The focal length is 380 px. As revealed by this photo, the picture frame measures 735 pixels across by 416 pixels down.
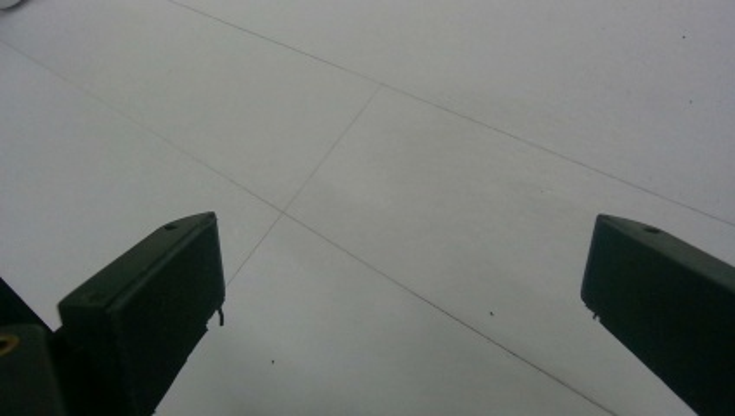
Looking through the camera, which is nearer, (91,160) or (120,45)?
(91,160)

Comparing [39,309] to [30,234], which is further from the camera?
[30,234]

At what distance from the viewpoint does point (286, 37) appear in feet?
0.80

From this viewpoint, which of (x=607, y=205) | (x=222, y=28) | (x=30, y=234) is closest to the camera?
(x=607, y=205)

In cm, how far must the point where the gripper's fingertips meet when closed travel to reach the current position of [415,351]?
6.8

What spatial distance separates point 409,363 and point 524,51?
176 mm

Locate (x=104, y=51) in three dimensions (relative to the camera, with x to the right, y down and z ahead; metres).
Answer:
(-0.188, -0.113, 0.269)

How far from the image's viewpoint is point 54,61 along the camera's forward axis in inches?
10.75

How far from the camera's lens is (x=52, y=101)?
0.26 m

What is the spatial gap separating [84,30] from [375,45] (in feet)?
0.75

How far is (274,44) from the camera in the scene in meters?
0.24

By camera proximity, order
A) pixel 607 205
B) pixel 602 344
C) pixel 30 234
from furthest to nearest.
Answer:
pixel 30 234 → pixel 607 205 → pixel 602 344

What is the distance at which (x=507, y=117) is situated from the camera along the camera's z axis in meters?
0.19

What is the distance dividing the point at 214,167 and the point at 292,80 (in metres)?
0.07

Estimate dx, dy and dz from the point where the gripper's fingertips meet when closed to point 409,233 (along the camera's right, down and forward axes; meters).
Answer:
(0.011, 0.005, 0.064)

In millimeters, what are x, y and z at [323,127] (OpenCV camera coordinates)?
(-24, -45, 210)

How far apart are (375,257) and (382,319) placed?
0.03m

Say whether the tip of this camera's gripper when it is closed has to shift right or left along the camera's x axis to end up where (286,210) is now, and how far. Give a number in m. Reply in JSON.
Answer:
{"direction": "left", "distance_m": 0.049}

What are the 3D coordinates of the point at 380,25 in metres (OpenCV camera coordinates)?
(0.009, -0.115, 0.236)

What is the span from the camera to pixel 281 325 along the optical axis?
6.62 inches

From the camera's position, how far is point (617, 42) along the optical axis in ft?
0.66

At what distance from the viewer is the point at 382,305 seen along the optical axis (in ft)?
0.54

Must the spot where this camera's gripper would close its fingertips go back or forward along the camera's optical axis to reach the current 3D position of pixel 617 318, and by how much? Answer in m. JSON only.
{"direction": "back", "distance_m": 0.028}

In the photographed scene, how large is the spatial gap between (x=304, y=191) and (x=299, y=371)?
0.09m

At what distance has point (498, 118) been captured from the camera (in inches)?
7.65

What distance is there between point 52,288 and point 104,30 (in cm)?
19.7

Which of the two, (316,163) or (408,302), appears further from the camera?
(316,163)
